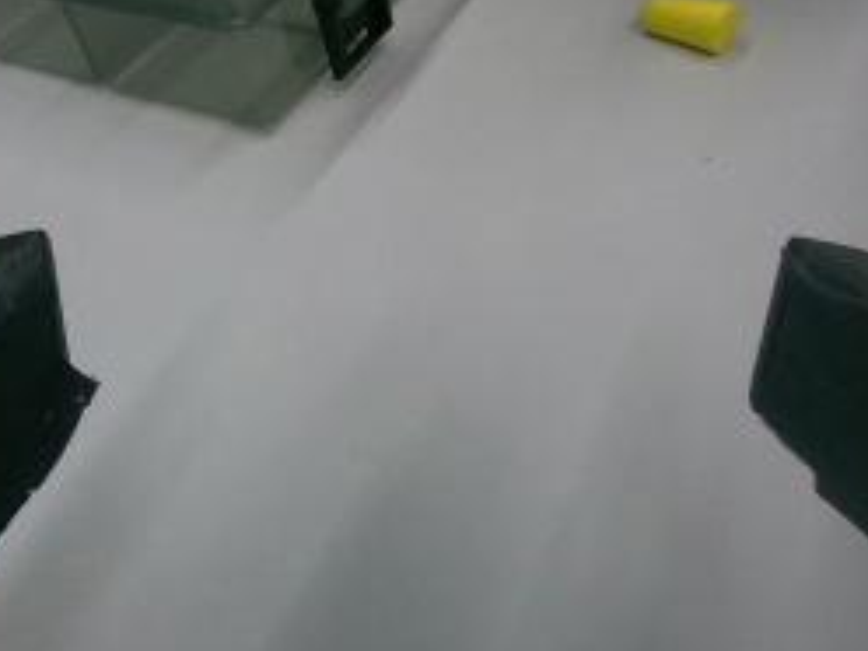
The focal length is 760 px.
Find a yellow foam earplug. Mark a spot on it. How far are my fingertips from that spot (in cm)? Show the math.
Where the fingertips would meet: at (426, 341), depth ≈ 11.2 cm
Yellow foam earplug: at (687, 19), depth ≈ 19.5 cm
Forward = object depth - fingertip depth = 19.5 - 11.2 = 8.3 cm
Right of the fingertips ≈ 7.6 cm
Down from the fingertips ≈ -7.8 cm
Distance = √(forward² + right² + down²) = √(8.3² + 7.6² + (-7.8)²) = 13.7 cm
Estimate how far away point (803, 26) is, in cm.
20.0
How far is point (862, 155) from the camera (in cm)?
16.8
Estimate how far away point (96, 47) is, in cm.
21.3
